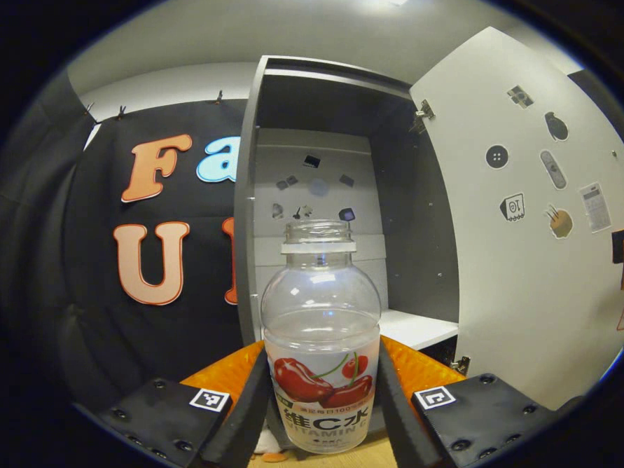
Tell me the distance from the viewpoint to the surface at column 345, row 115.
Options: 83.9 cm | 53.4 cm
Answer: 53.4 cm
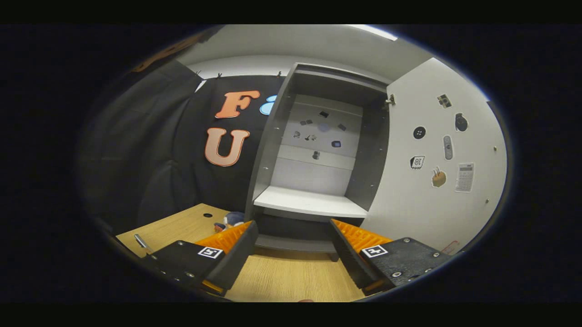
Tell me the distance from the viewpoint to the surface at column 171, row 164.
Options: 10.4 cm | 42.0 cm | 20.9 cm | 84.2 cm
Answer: 84.2 cm
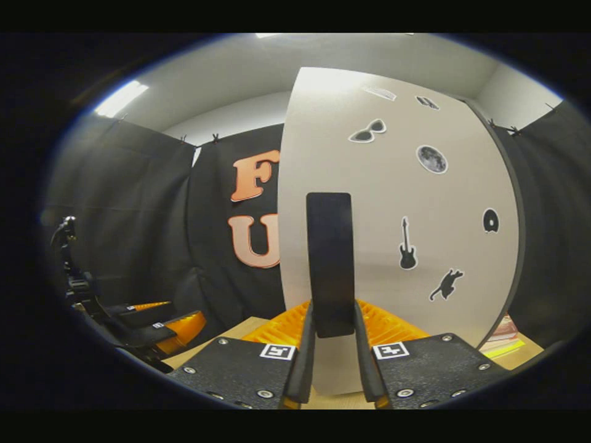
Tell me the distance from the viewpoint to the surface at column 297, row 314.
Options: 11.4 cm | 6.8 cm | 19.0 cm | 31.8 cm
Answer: 11.4 cm
